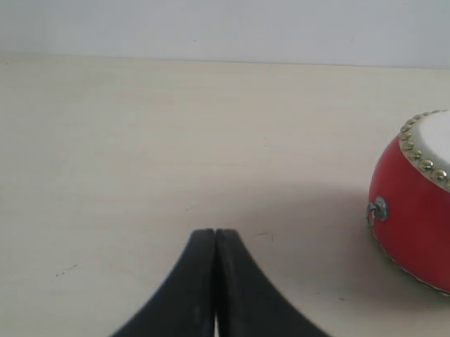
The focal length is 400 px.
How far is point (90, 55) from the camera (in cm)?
66.7
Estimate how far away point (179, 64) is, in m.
0.65
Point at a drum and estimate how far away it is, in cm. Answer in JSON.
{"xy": [429, 207], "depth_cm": 27.6}
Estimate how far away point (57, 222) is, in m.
0.36
